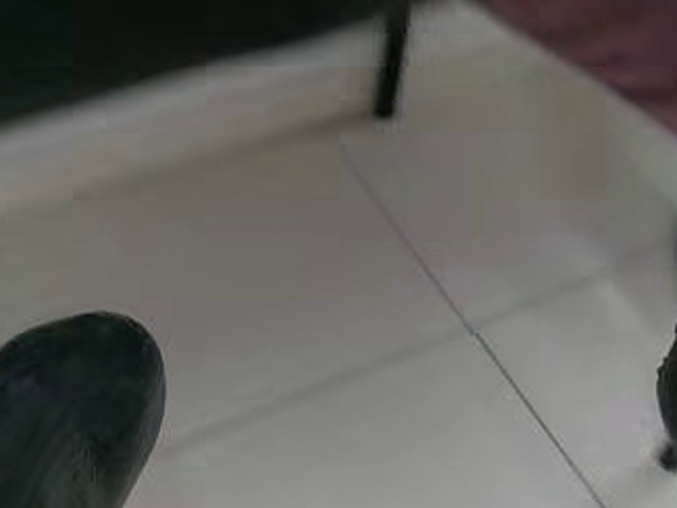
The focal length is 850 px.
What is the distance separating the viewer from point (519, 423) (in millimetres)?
890

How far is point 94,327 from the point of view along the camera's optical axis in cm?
8.8

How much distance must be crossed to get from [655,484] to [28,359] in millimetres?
864

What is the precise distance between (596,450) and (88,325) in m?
0.840

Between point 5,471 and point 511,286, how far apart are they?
91.0 cm

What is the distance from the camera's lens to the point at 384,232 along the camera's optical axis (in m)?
0.997

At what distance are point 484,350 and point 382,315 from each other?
0.399 feet

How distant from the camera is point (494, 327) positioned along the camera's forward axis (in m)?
0.926

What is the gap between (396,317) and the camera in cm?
92.0

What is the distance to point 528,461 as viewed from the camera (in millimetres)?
863

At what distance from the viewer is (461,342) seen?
941 millimetres

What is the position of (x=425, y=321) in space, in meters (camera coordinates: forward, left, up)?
(0.919, -0.096, -0.075)

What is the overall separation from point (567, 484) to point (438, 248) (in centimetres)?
29.7

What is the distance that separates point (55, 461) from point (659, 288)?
992mm

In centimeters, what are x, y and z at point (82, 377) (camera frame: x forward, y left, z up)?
(7.8, 2.4, -1.1)

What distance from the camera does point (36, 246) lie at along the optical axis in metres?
0.944

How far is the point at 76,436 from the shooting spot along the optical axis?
72 mm

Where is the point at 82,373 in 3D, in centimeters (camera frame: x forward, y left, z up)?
(7.8, 2.4, -1.1)
